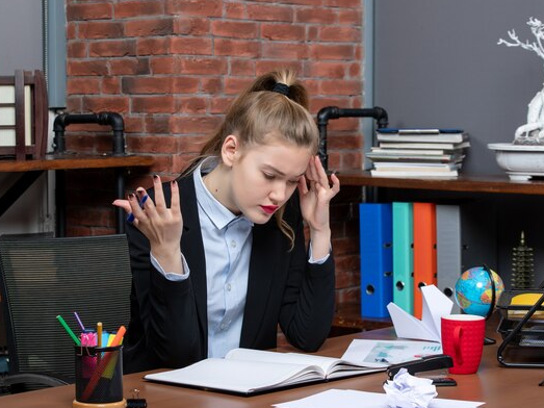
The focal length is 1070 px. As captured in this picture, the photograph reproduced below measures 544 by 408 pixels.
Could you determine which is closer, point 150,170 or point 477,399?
point 477,399

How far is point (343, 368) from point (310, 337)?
0.36 meters

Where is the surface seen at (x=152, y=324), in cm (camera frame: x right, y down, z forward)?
(-26, 26, 230)

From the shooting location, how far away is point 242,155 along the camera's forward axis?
2.39 meters

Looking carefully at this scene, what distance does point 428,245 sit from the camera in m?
3.53

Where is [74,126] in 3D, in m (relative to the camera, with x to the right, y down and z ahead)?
(-0.70, -0.27, 3.79)

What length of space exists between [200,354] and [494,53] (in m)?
1.82

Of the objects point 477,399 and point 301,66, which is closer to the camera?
point 477,399

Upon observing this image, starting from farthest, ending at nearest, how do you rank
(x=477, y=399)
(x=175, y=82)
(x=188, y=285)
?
(x=175, y=82) > (x=188, y=285) > (x=477, y=399)

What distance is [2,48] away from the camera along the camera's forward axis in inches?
142

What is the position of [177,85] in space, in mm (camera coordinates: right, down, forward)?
(-303, -378, 3441)

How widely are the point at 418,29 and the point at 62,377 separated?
6.80 ft

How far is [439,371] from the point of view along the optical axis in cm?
208

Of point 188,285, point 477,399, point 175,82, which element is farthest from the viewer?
point 175,82

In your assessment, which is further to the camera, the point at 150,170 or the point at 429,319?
the point at 150,170

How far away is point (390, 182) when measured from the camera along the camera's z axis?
3.54m

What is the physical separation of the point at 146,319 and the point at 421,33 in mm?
1906

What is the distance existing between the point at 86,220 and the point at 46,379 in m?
1.50

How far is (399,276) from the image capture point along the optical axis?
3611mm

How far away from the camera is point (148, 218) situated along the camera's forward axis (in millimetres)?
2147

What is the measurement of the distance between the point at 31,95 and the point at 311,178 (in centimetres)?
113

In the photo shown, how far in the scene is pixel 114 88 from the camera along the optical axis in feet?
11.9

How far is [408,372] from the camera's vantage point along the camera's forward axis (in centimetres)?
198
